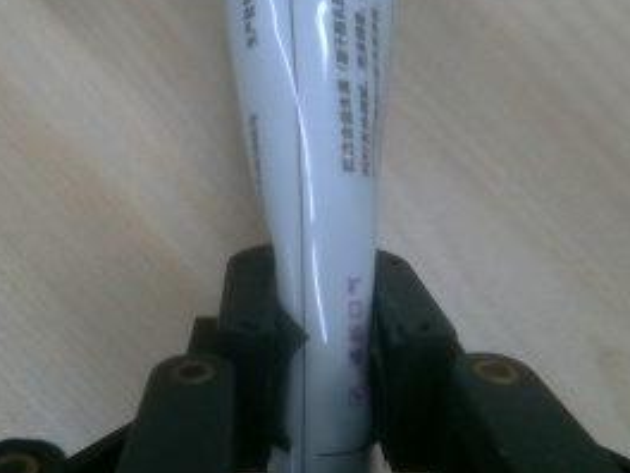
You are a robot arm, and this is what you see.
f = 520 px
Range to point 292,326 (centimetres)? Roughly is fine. 8 centimetres, roughly.
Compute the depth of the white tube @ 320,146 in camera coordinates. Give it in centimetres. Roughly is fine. About 8 centimetres from the camera.
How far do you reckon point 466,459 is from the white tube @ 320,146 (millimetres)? Roughly 49 millimetres.
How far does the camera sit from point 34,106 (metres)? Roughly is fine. Approximately 0.13 metres.
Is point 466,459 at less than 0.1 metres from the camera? Yep
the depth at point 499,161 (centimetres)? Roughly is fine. 14 centimetres from the camera.
